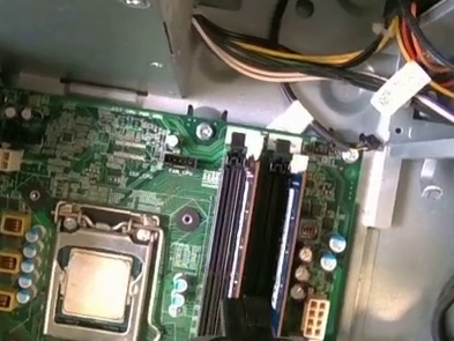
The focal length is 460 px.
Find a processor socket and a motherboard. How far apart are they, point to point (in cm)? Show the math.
Processor socket: pixel (108, 247), depth ≈ 21.8 cm
Motherboard: pixel (49, 232), depth ≈ 22.0 cm
Gap in the image plane ≈ 3.0 cm
Depth gap = 22.0 − 21.8 = 0.2 cm
Distance = √(gap in the image plane² + depth gap²) = √(3.0² + 0.2²) = 3.0 cm
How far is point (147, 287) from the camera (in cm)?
22.0
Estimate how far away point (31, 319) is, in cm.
22.2
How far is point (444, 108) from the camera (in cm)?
20.8
